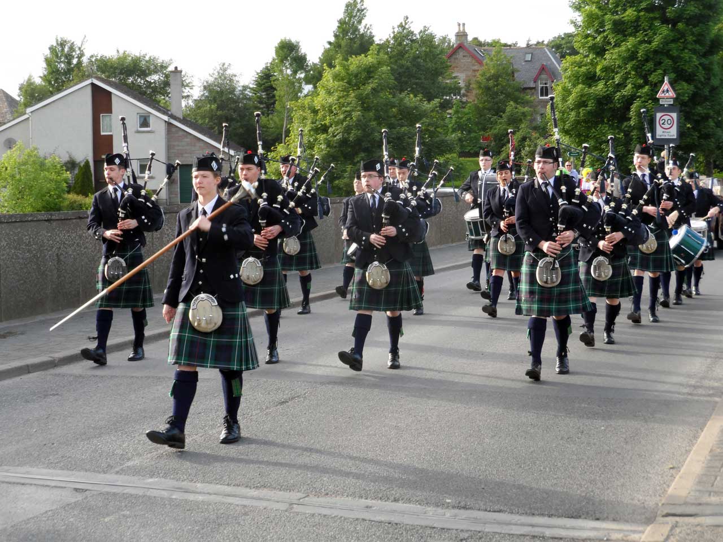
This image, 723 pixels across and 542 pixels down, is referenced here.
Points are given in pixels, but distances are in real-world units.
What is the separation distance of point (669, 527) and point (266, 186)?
502cm

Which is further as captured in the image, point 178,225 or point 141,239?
point 141,239

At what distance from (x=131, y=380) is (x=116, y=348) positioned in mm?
1637

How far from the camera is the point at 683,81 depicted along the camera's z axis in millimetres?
29312

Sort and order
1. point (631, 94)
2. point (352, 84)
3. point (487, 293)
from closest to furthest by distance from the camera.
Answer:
1. point (487, 293)
2. point (631, 94)
3. point (352, 84)

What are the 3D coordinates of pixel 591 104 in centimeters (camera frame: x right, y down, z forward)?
(728, -530, 3023)

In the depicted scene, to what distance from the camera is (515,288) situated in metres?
12.4

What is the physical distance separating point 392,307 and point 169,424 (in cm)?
283

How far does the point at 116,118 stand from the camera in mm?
51406

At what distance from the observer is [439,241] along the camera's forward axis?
2267 centimetres

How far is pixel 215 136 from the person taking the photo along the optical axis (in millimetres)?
50969

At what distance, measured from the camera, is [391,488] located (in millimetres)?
4742

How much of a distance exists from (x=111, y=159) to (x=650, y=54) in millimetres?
23998

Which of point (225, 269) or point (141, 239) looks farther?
point (141, 239)

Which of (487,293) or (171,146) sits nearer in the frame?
(487,293)

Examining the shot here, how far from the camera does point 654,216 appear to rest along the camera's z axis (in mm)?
10469

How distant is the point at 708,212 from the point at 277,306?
879cm

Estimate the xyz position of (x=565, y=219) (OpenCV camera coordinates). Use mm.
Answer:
(1543, -387, 7223)

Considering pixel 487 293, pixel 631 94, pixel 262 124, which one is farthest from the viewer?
pixel 262 124

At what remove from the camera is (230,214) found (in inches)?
214

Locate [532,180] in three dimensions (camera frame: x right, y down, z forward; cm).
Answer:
(136, -72, 759)

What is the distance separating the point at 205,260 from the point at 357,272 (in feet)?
8.73

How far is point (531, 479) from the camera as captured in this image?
16.0 ft
